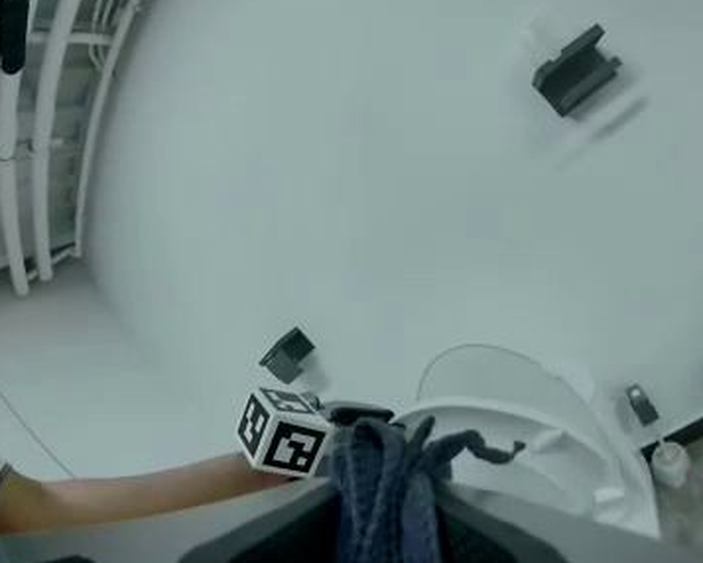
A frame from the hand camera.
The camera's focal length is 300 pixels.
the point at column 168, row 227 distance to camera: 1.22 metres.
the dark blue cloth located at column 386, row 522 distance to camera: 0.07 metres.
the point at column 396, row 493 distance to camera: 0.08 metres.
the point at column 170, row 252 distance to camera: 1.27 metres.
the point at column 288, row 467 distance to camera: 0.26 metres.
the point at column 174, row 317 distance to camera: 1.40 metres.
